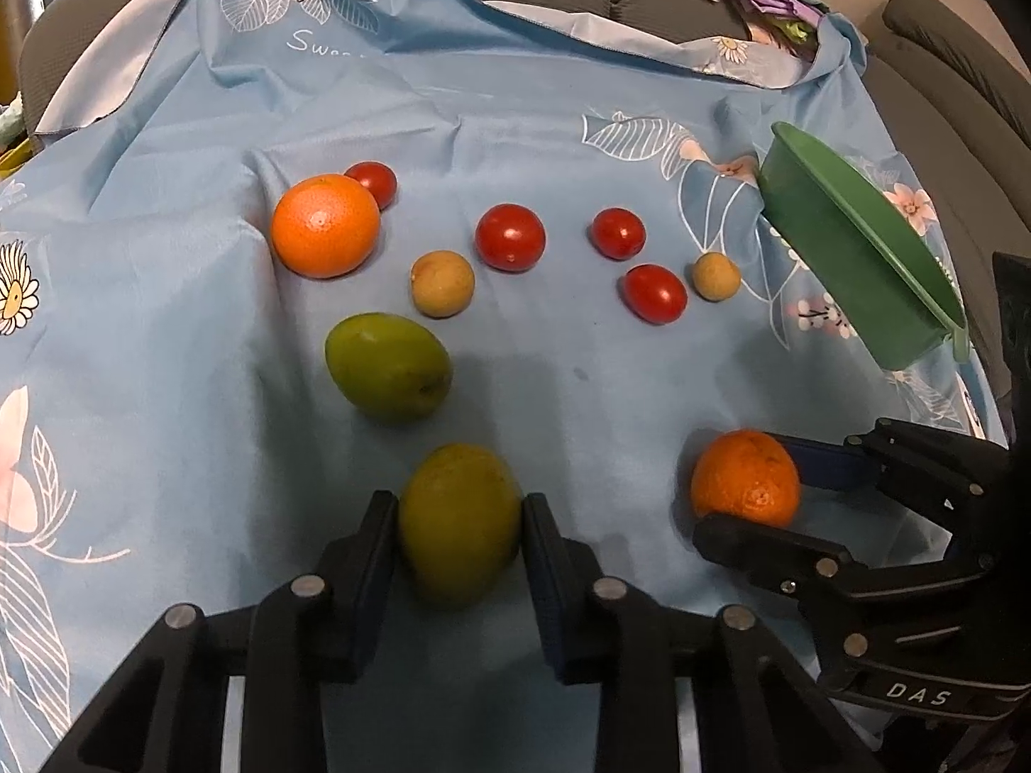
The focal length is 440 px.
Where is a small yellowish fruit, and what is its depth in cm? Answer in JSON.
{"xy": [441, 276], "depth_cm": 15.6}
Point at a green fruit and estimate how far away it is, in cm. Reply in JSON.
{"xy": [386, 363], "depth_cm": 12.5}
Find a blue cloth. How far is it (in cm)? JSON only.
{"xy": [126, 433], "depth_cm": 12.4}
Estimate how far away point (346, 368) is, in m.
0.128
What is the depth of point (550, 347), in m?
0.170
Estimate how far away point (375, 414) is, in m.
0.132
